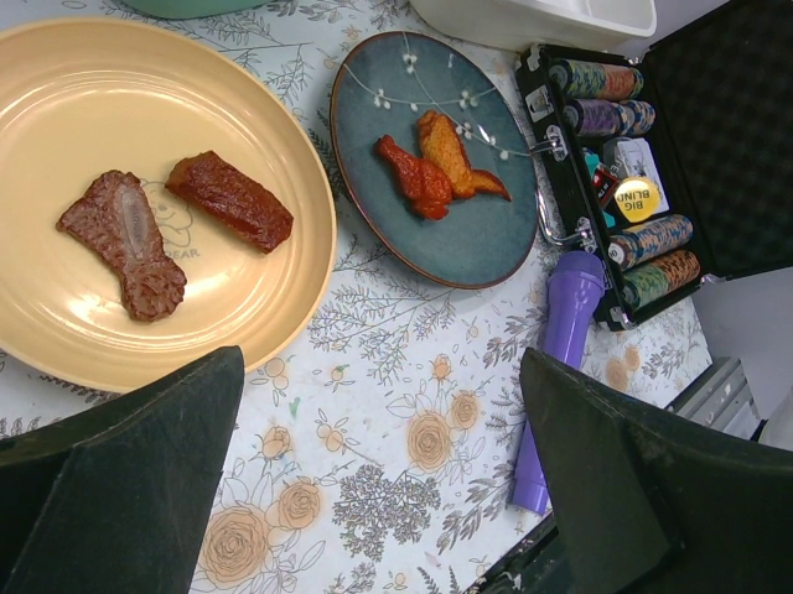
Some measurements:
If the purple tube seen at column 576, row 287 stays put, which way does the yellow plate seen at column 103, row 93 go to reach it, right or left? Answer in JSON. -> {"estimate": "right"}
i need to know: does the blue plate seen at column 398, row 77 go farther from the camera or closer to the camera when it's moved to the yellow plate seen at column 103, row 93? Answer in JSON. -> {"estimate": "closer"}
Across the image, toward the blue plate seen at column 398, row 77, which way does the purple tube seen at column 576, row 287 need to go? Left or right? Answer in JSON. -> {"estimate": "left"}
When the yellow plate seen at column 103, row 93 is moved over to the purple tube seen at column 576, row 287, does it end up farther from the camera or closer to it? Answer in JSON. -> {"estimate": "farther"}
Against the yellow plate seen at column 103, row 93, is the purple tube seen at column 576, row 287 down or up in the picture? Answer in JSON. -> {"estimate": "down"}
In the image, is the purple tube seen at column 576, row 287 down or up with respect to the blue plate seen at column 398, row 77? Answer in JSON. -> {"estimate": "down"}
